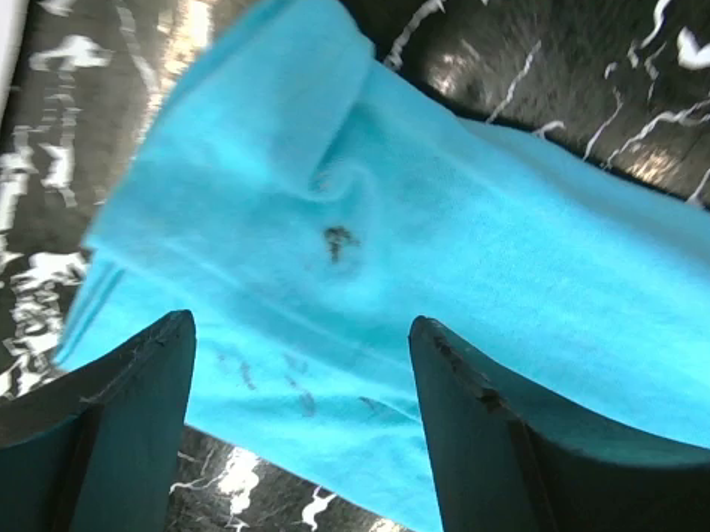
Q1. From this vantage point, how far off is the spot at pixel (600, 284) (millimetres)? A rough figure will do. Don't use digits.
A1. one hundred ninety-three millimetres

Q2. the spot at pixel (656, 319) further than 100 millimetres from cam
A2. yes

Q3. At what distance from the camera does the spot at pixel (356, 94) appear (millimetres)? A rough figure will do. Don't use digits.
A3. one hundred sixty-four millimetres

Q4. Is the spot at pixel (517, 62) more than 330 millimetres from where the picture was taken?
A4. no

